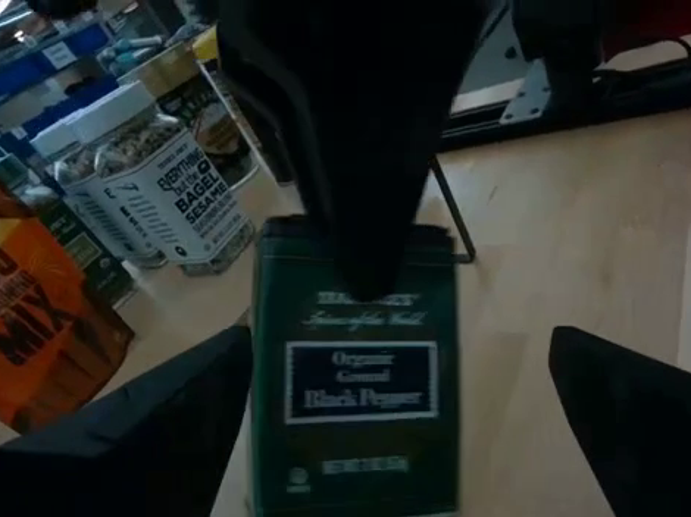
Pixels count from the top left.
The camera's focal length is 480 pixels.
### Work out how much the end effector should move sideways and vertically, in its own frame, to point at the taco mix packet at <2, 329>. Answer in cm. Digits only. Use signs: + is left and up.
[17, -4]

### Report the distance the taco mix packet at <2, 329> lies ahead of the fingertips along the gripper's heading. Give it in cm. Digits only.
9

